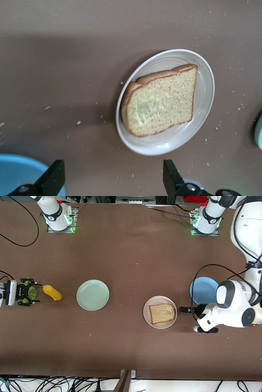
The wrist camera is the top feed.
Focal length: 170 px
Question: Operator question: how far should I jog the arm left/right and up/down to center on the blue plate @ [7, 176]?
Answer: left by 16.5 centimeters / down by 5.8 centimeters

Question: Still short of the blue plate @ [7, 176] after the jaws advance 20 centimeters straight ahead?
Answer: no

